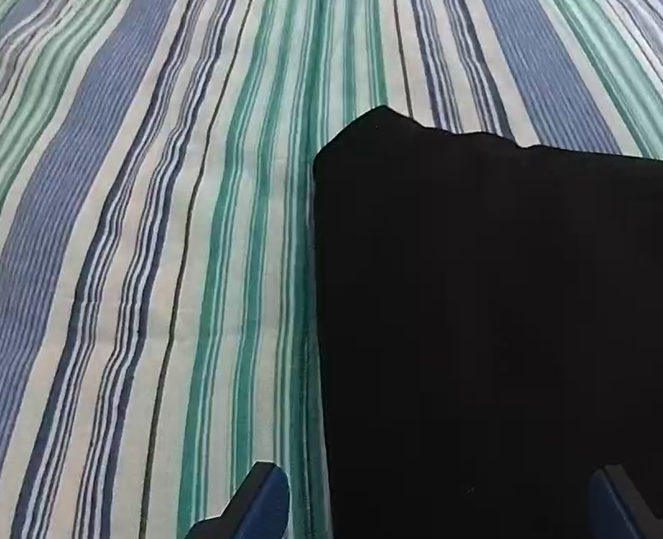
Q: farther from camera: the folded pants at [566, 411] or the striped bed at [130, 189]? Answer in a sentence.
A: Measured from the camera, the farther of the folded pants at [566, 411] and the striped bed at [130, 189] is the striped bed.
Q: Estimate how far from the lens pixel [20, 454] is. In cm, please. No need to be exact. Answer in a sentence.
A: Pixel [20, 454] is at a depth of 17cm.
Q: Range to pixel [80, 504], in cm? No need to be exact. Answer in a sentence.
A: Measured from the camera, pixel [80, 504] is 16cm away.
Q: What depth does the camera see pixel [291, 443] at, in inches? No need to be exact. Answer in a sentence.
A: Looking through the camera, pixel [291, 443] is about 7in away.
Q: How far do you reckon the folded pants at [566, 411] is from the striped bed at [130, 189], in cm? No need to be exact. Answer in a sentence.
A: The distance of the folded pants at [566, 411] from the striped bed at [130, 189] is about 24cm.
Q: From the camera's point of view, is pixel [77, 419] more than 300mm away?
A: Nope
